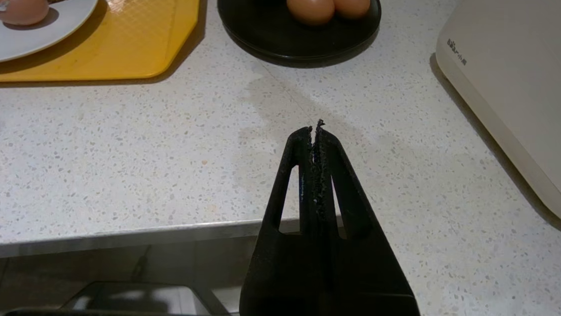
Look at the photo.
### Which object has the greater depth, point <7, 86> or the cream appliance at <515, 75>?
point <7, 86>

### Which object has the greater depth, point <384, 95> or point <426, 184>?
point <384, 95>

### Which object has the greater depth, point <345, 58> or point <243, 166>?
point <345, 58>

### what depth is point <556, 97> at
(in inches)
10.0

